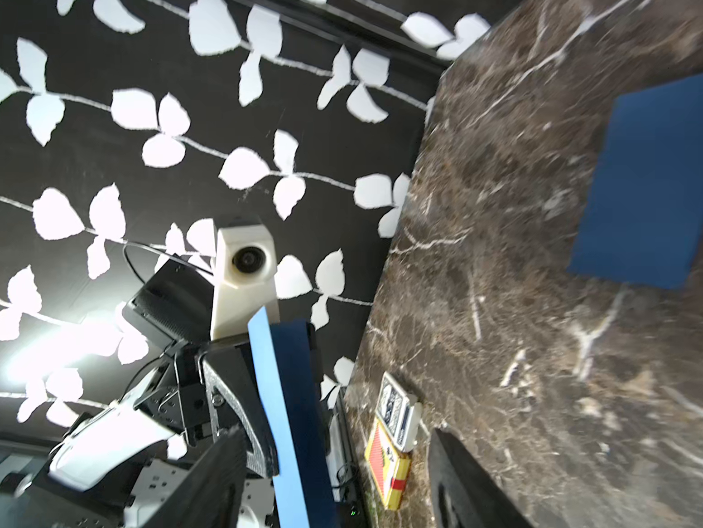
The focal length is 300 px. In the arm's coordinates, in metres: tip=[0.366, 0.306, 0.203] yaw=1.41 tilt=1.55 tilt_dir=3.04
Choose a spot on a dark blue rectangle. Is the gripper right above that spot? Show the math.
Dark blue rectangle: pixel (664, 179)
Going straight down, the gripper lands: right of the picture
Offset right in the picture ≈ 0.110 m (measured in the arm's xy plane; from this camera angle, the point appears left of the landing spot)
Offset up in the picture ≈ 0.134 m
Picture right, in the arm's axes = (cos(yaw), sin(yaw)) = (cos(1.41), sin(1.41)) = (0.160, 0.987)
Picture up, in the arm's axes = (-sin(yaw), cos(yaw)) = (-0.987, 0.160)
Move = offset right * picture right + offset up * picture up = 0.110 * (0.160, 0.987) + 0.134 * (-0.987, 0.160) = (-0.115, 0.130) m
Target = tip + move = (0.366, 0.306) + (-0.115, 0.130) = (0.251, 0.436) m
Length of the move = sqrt((-0.115)^2 + 0.130^2) = 0.174 m
Lined up (within 0.02 m)? 0.174 >= 0.02, so no
